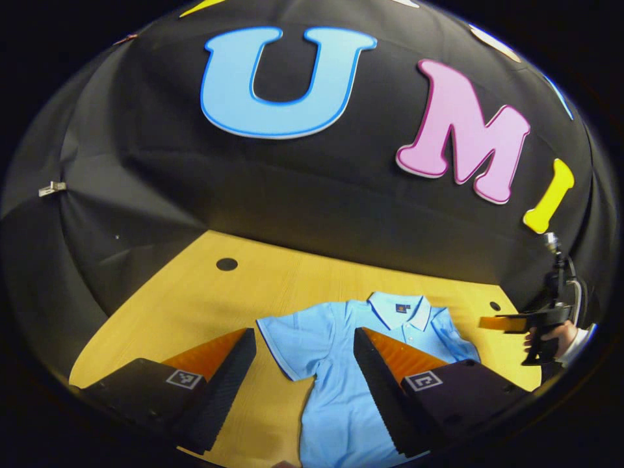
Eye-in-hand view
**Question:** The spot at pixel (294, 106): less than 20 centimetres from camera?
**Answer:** no

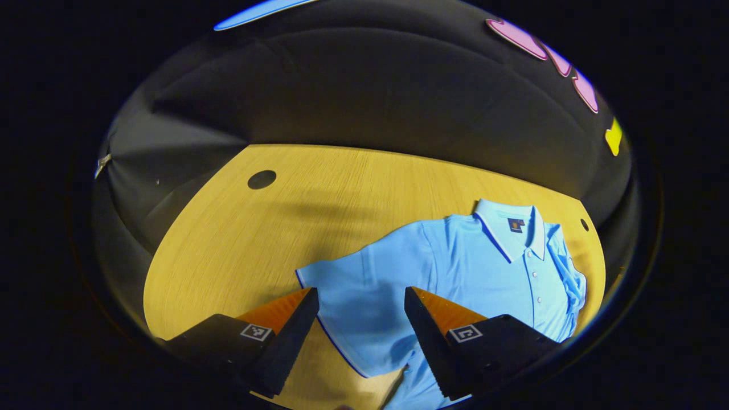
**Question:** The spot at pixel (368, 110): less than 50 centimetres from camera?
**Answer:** yes

